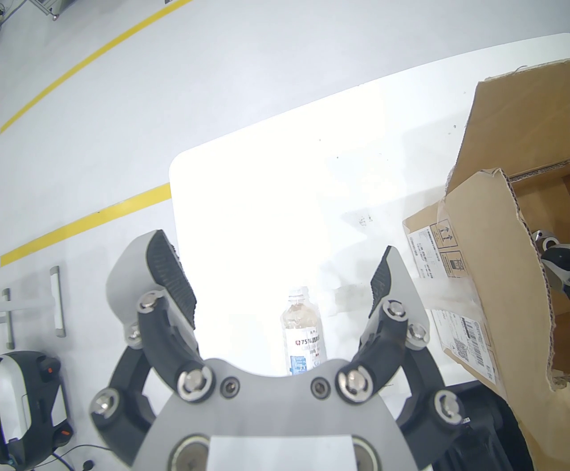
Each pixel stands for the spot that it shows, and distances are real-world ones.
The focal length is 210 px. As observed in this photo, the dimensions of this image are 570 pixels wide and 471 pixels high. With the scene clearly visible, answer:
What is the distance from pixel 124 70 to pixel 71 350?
6.430 feet

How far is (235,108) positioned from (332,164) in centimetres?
102.1

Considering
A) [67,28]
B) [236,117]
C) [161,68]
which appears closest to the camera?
[236,117]

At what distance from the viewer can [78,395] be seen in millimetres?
1231

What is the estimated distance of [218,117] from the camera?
1.207 meters

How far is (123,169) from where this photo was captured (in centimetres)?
133.1

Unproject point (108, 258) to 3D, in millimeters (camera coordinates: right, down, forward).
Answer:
(-1054, 129, 1287)

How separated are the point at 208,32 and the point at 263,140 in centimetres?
143.8

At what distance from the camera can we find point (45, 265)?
4.662 feet

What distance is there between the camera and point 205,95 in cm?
124.5

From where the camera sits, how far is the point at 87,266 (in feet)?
4.339

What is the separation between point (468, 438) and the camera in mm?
571

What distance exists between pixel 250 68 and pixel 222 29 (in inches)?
15.53

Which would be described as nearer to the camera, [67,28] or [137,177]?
[137,177]

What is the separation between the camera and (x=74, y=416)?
1221 mm

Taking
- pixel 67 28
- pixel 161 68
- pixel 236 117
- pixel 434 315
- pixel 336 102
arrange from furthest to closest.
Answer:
pixel 67 28
pixel 161 68
pixel 236 117
pixel 336 102
pixel 434 315

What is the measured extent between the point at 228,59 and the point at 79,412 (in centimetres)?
239.7

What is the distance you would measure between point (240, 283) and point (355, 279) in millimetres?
229

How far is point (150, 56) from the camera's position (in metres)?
1.383

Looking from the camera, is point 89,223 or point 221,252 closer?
point 221,252

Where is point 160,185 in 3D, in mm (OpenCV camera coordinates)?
(-699, -311, 1253)

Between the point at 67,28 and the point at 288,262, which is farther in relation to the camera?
the point at 67,28

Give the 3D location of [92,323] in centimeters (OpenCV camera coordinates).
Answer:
(-115.8, 53.6, 126.4)
